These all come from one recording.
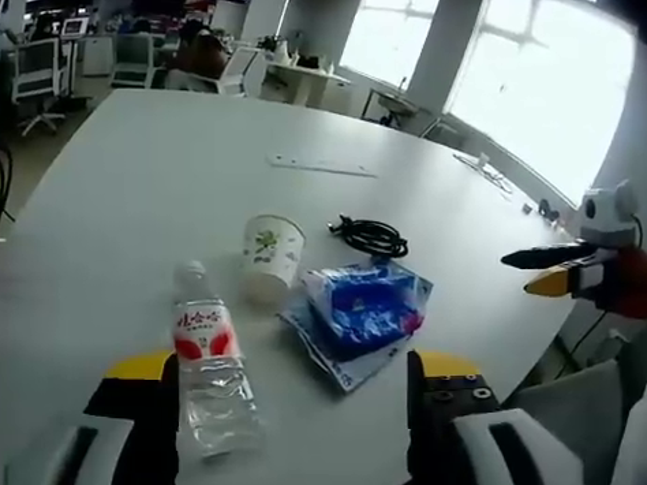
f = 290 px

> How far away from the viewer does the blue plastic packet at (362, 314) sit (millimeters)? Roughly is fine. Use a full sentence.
Along the camera's viewing axis, the blue plastic packet at (362, 314) is 303 mm out.
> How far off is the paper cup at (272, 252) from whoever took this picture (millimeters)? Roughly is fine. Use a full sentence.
The paper cup at (272, 252) appears at a camera distance of 287 mm.
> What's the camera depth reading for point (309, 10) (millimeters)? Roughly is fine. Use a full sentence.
The depth at point (309, 10) is 4725 mm.
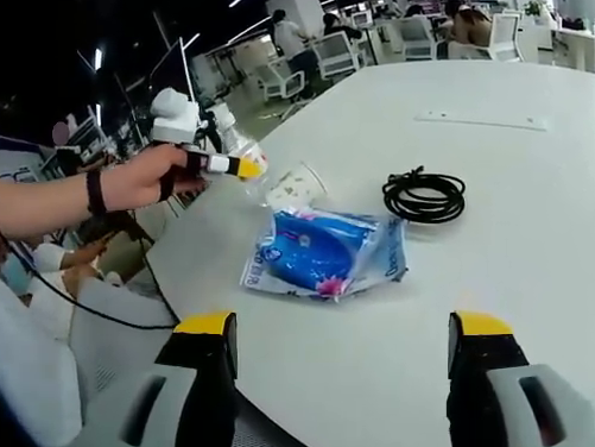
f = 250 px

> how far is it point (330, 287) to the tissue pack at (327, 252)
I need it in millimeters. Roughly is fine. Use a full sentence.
The real-world distance between point (330, 287) and the tissue pack at (327, 252) is approximately 43 mm.
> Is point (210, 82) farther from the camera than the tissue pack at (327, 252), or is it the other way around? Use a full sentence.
Of point (210, 82) and the tissue pack at (327, 252), the more distant from the viewpoint is point (210, 82).
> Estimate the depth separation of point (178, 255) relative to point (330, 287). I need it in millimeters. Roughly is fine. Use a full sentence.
Point (178, 255) is more remote from the camera than point (330, 287) by 215 mm.
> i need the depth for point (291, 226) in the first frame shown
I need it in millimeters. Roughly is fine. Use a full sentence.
The camera is separated from point (291, 226) in the first frame shown by 322 mm.
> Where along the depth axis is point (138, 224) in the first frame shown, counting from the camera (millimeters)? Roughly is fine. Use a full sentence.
Point (138, 224) in the first frame shown has a depth from the camera of 318 mm.
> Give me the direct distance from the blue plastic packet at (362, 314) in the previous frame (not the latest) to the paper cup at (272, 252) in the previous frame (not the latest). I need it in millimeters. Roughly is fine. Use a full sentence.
distance from the blue plastic packet at (362, 314) in the previous frame (not the latest) to the paper cup at (272, 252) in the previous frame (not the latest) is roughly 117 mm
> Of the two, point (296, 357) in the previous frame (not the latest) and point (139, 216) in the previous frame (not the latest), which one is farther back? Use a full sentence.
Of point (296, 357) in the previous frame (not the latest) and point (139, 216) in the previous frame (not the latest), the one sitting further away is point (139, 216) in the previous frame (not the latest).
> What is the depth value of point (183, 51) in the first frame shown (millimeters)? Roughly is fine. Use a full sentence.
From the lens, point (183, 51) in the first frame shown is about 1953 mm away.
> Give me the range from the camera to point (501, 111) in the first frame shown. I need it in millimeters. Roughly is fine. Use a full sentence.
The depth of point (501, 111) in the first frame shown is 2222 mm.
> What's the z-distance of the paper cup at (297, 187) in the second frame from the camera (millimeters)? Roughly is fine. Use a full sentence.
Looking through the camera, the paper cup at (297, 187) in the second frame is about 362 mm away.
